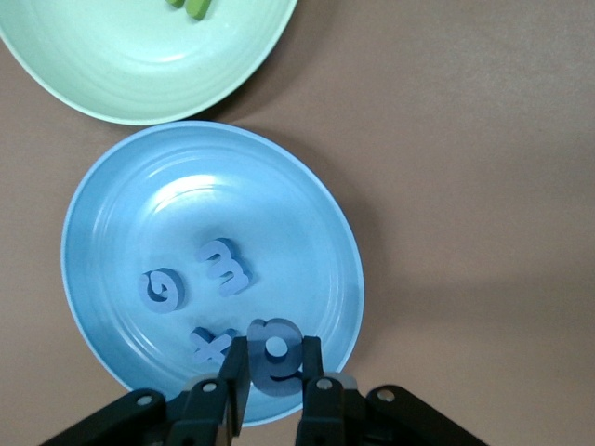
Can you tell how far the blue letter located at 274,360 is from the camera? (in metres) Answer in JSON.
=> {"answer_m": 0.147}
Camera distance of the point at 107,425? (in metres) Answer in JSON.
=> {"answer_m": 0.097}
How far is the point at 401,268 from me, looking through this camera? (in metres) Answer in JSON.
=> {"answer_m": 0.223}
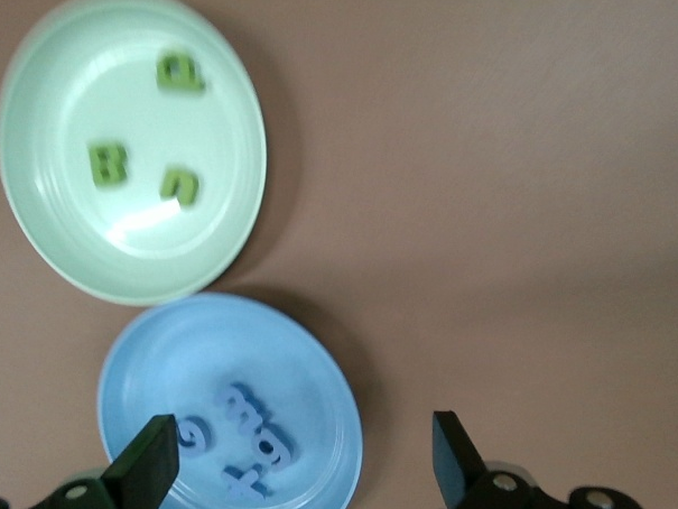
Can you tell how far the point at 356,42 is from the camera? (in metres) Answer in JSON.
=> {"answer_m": 0.271}
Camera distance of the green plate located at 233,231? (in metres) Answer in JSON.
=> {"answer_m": 0.285}
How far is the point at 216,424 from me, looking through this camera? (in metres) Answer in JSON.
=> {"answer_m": 0.322}
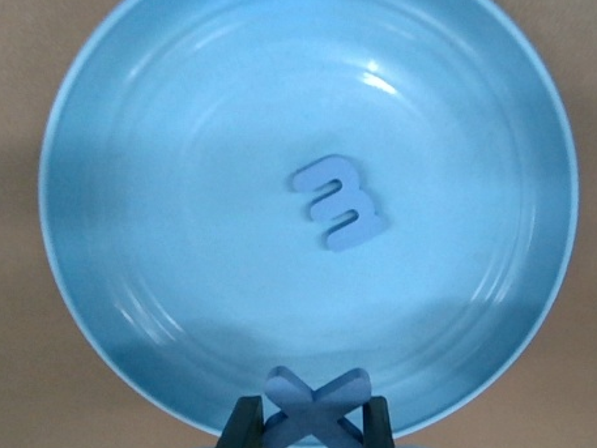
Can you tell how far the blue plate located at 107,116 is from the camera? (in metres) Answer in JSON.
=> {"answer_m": 0.194}
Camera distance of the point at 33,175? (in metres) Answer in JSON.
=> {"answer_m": 0.217}
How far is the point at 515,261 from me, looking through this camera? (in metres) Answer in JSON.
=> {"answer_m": 0.203}
